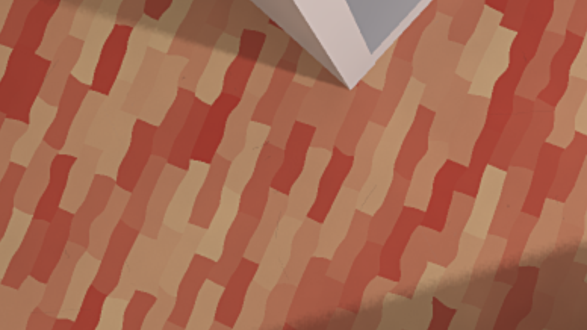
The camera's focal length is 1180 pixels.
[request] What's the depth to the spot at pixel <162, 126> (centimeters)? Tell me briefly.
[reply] It's 58.0 centimetres away.
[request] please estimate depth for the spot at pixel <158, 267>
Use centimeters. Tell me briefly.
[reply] 57.2 centimetres, roughly.
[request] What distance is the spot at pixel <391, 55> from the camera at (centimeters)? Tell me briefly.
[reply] 56.6 centimetres or so.
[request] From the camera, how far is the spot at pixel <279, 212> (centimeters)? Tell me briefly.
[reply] Roughly 56.6 centimetres.
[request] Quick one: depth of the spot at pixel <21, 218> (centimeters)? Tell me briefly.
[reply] Looks like 58.6 centimetres.
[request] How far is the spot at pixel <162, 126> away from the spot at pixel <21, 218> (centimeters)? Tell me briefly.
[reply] It's about 8.1 centimetres.
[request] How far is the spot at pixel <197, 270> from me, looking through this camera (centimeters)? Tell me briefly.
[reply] 56.9 centimetres or so.
